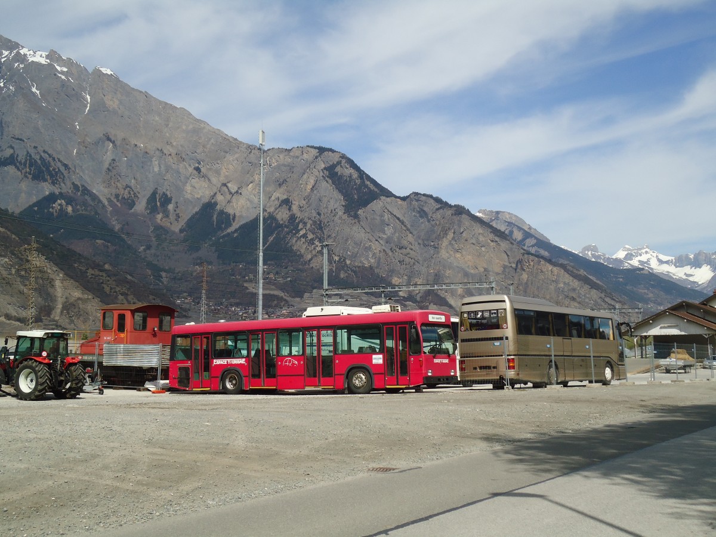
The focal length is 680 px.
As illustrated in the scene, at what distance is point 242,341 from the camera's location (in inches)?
1107

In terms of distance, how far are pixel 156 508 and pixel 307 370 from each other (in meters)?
18.8

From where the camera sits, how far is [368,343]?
25.8 meters

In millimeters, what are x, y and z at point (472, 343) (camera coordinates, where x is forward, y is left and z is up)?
(28703, -4833, -3167)

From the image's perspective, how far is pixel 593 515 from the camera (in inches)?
278

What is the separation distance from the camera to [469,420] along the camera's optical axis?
52.7ft

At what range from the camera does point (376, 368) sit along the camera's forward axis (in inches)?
1006

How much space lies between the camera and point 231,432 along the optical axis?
1316 cm

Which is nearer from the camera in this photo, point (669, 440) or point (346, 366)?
point (669, 440)

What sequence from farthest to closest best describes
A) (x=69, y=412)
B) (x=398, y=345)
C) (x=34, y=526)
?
1. (x=398, y=345)
2. (x=69, y=412)
3. (x=34, y=526)

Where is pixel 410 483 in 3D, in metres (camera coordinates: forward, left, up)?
(9.10, -0.70, -2.88)

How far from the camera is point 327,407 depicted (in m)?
18.2

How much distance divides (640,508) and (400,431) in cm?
721

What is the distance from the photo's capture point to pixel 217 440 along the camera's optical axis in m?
12.2

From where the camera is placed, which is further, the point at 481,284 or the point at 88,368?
the point at 481,284

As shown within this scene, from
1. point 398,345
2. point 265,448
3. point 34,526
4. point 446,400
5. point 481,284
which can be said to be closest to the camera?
point 34,526

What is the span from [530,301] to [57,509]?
24.6 meters

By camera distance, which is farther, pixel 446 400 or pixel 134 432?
pixel 446 400

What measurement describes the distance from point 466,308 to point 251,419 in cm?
1600

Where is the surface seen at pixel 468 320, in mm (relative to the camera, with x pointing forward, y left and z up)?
(29125, -4750, -2241)

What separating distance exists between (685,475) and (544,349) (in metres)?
20.3

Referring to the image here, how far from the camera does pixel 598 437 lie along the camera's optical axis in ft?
45.3

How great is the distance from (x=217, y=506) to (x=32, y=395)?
15.6 m
